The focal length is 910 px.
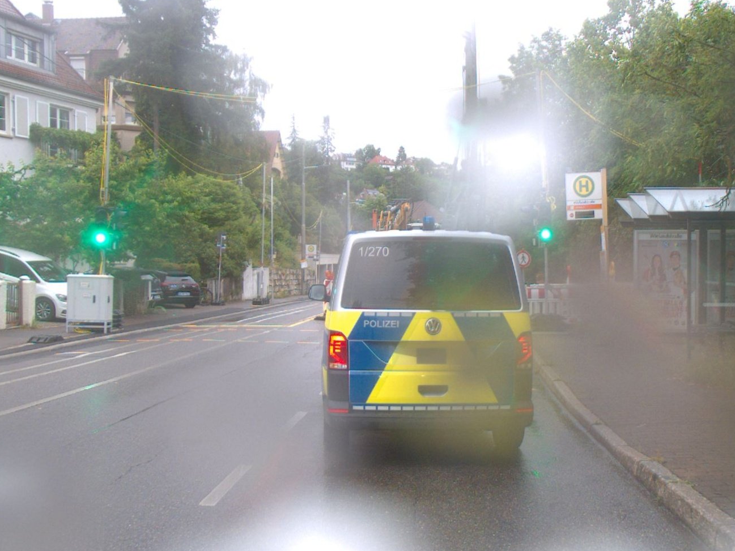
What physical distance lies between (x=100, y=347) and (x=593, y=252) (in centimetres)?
2008

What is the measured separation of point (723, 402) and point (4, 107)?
3464 centimetres

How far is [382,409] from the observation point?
753cm

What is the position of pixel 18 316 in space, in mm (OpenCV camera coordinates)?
(-8664, 983, 23226)

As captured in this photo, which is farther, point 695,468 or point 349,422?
point 349,422

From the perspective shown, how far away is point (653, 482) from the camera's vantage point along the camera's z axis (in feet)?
22.1

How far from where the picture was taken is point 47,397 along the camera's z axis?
448 inches

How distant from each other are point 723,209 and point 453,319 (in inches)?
307

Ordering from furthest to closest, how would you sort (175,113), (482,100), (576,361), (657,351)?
(482,100) > (175,113) > (657,351) > (576,361)

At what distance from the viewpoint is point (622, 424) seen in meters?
9.16

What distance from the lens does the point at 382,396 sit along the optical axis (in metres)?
7.56

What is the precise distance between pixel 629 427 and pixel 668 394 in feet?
7.82

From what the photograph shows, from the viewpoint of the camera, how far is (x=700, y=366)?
1232 cm

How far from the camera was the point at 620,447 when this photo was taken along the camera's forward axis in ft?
26.5

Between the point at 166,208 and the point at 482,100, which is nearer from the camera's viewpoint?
the point at 166,208

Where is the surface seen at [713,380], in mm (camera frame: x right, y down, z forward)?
(4596, 1329, 11958)

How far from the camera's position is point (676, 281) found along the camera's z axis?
18.2m

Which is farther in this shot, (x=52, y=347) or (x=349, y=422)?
(x=52, y=347)

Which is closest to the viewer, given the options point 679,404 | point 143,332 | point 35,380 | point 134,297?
point 679,404

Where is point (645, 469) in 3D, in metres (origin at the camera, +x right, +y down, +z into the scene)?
(2.23, 1.48, 7.23)

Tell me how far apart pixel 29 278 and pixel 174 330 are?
4896 millimetres

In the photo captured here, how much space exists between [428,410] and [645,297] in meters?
11.9

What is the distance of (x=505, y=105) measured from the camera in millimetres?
54153
